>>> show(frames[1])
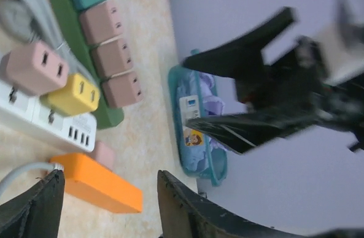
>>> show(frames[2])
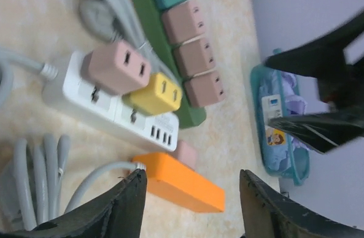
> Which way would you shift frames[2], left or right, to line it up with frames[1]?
left
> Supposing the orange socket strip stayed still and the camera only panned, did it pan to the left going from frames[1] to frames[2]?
yes
